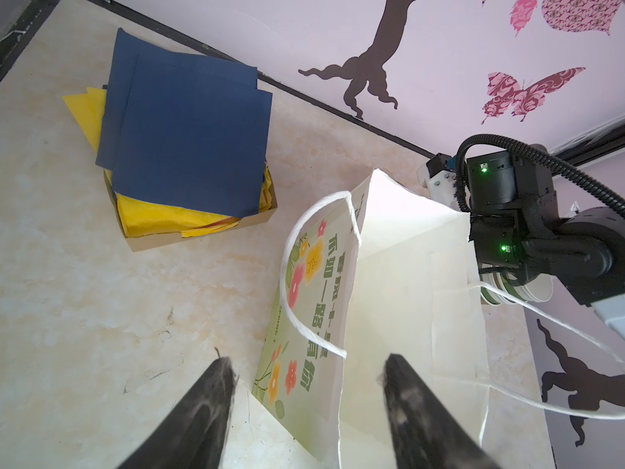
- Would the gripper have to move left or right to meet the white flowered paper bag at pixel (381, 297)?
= right
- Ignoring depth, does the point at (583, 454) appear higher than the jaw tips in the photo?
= no
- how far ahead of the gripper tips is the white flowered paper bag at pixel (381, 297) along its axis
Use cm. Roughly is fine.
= 20
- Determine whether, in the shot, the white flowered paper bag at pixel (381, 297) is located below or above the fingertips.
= above
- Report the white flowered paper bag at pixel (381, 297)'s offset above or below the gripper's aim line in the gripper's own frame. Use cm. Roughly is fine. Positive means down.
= 15
